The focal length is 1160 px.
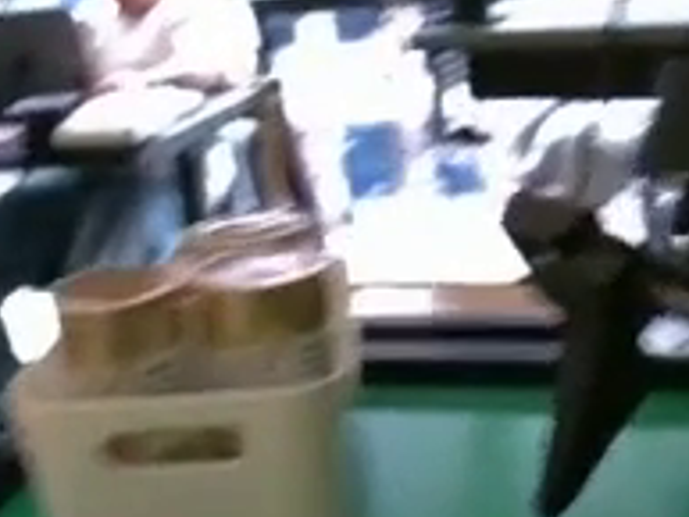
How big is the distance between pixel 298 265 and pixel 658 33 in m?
0.55

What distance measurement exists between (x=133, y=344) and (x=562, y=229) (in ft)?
0.60

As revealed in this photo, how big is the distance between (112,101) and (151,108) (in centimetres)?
7.3

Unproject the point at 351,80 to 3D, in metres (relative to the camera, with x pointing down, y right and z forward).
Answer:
(-0.477, 0.017, 3.218)

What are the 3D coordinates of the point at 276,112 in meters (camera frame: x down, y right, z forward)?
(-0.327, -0.156, 2.690)

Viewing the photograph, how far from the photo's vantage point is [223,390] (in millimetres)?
475

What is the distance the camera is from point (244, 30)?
268.3cm

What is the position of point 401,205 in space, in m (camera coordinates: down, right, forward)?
(-0.143, 0.158, 3.294)

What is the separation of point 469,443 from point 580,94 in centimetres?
50.5

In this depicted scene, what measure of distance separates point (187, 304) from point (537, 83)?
1.986 ft

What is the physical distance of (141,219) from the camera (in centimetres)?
238.9

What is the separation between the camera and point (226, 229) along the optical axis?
0.55 metres

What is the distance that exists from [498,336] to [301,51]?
2.63 metres

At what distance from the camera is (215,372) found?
1.560ft

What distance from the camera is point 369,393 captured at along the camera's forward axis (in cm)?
63.7

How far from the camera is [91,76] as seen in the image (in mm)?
2277

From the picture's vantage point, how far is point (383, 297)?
75.2cm

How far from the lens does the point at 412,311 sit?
71.3 centimetres
